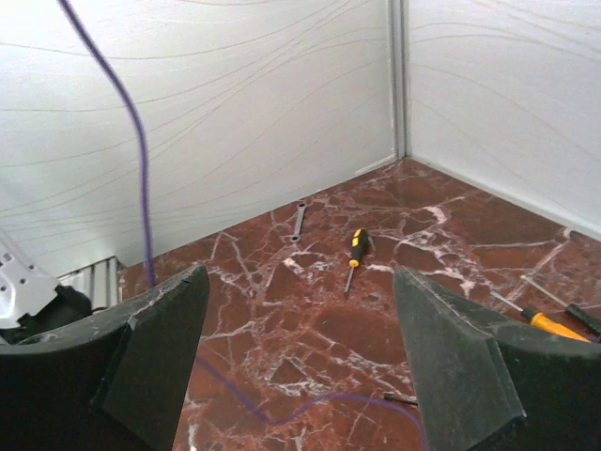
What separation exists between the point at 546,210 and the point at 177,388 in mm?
700

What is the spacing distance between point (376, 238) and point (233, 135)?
357 mm

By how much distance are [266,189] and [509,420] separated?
2.606 ft

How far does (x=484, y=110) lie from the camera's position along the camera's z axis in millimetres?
684

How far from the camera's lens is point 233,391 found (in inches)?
17.79

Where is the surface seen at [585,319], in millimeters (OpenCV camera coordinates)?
(335, 109, 433)

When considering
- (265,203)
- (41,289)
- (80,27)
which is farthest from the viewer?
(265,203)

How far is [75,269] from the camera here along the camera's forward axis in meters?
0.740

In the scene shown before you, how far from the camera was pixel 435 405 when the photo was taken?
0.101 meters

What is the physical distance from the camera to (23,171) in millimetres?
628

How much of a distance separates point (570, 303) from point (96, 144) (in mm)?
781

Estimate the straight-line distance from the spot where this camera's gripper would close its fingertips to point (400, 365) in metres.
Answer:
0.349

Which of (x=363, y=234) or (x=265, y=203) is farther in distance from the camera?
(x=265, y=203)

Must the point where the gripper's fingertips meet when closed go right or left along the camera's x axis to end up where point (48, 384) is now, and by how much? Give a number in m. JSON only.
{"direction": "left", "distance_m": 0.034}

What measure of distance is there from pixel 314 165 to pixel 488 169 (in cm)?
37.1

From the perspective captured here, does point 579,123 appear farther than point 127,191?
No

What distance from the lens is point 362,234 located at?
63.7 cm

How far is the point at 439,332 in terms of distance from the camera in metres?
0.097

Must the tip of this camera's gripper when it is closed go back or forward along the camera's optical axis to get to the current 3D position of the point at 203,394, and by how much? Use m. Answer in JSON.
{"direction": "forward", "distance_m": 0.306}

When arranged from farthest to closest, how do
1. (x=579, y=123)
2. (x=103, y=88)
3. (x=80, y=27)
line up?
(x=103, y=88)
(x=80, y=27)
(x=579, y=123)

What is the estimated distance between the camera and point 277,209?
31.61 inches

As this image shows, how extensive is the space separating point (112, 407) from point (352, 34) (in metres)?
0.835

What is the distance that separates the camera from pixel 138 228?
2.480 ft

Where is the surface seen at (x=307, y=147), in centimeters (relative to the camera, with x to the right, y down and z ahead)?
(1.0, -18.5, 83.8)

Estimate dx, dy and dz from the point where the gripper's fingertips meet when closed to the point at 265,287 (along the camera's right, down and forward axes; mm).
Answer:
(-56, 78, 453)

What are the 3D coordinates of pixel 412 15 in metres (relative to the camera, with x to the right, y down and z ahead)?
(0.227, -0.441, 0.756)

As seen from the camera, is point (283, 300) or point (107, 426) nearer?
point (107, 426)
